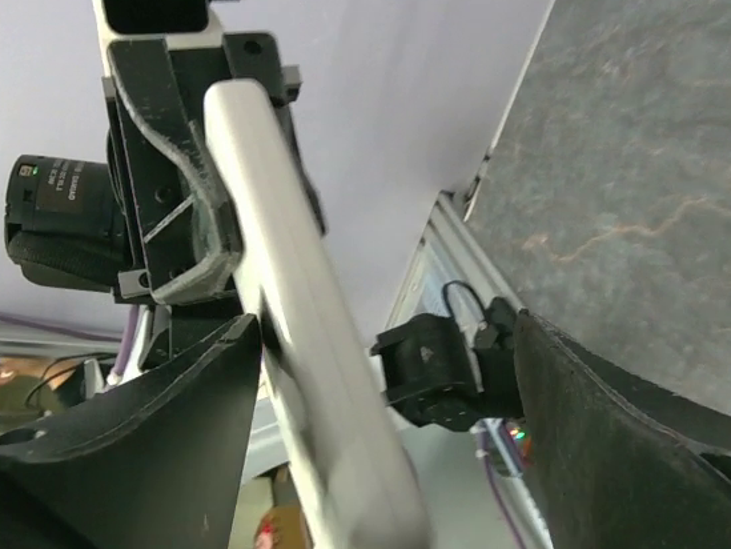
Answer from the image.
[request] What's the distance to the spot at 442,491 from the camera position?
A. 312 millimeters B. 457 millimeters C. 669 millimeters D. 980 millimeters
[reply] C
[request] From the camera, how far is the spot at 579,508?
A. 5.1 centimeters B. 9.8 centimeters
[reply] B
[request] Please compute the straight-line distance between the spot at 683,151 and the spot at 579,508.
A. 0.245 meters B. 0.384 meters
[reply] B
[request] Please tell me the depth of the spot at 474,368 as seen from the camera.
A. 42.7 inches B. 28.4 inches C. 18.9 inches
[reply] C
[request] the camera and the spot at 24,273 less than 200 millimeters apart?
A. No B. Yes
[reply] A
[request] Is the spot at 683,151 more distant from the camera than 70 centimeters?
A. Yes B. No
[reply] B
